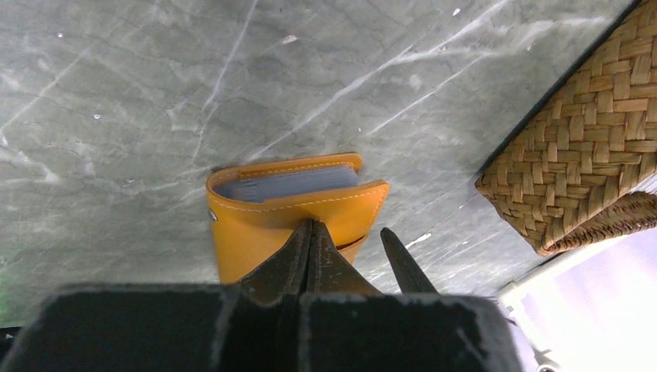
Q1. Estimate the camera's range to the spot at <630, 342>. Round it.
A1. 65 cm.

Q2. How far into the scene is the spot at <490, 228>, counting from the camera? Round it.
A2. 33 cm.

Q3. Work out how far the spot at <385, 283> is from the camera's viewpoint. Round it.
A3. 35 cm.

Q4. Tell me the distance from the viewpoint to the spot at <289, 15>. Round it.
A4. 10 cm.

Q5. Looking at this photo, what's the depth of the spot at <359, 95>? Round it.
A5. 13 cm.

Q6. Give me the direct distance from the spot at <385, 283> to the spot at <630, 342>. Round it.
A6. 64 cm.

